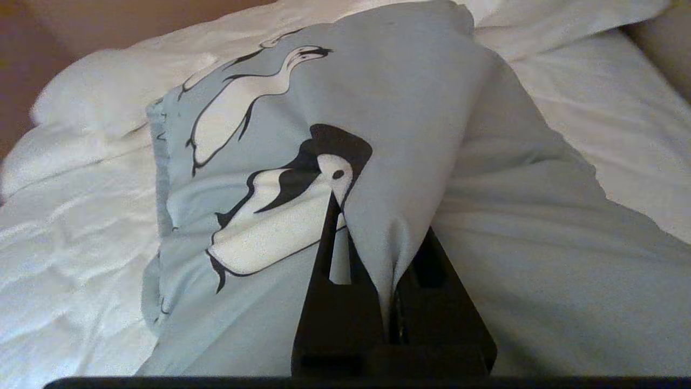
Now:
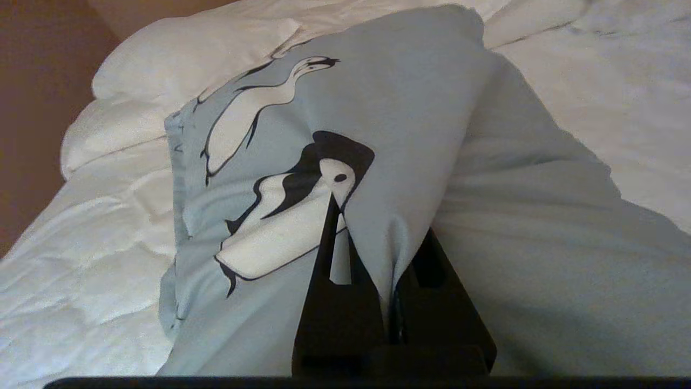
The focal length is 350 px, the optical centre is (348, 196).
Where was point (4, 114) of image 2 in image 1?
out of view
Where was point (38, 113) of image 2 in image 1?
out of view
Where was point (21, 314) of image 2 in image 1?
out of view
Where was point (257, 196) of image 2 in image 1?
moved
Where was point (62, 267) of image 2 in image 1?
out of view
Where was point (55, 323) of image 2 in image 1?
out of view
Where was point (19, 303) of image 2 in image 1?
out of view
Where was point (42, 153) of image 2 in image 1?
out of view
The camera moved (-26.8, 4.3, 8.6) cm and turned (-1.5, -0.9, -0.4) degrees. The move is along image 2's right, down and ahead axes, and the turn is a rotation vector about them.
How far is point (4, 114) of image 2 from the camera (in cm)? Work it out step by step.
Match in image 1: out of view, so can't triangulate
Depth ≈ 161.5 cm
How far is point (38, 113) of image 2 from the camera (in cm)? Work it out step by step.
Match in image 1: out of view, so can't triangulate
Depth ≈ 173.9 cm
